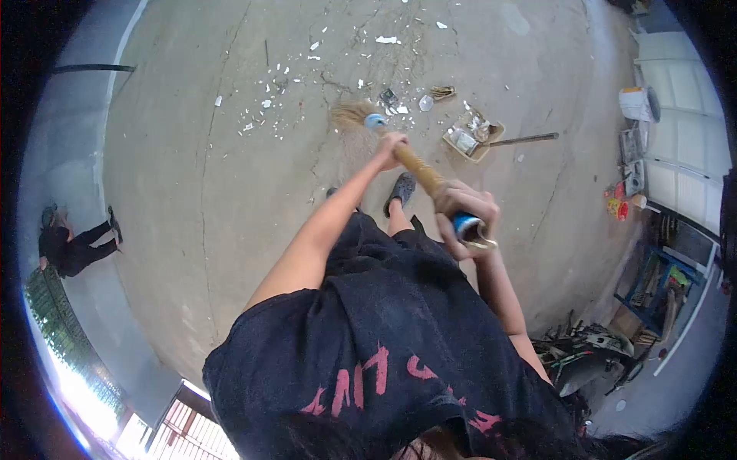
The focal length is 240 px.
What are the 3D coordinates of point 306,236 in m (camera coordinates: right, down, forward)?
(-0.106, 0.013, 0.334)

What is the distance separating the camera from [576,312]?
4.787ft

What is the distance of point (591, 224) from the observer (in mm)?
1300

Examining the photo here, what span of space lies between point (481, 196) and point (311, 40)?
4.240 feet

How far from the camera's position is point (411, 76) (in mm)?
1013

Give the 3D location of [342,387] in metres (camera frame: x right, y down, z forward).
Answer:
(-0.025, 0.108, 0.132)

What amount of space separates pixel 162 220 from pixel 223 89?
1.103 meters

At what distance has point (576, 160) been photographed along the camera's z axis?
3.663 feet

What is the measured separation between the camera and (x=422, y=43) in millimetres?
936

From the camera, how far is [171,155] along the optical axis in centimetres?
109.6

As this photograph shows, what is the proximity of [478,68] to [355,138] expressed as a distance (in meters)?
0.782

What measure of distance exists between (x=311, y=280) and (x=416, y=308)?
0.400 ft

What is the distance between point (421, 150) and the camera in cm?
112.4

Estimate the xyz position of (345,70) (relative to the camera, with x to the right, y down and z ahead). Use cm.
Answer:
(-16.9, -80.2, 100.1)

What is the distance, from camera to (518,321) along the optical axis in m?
0.298

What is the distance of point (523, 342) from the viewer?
11.06 inches
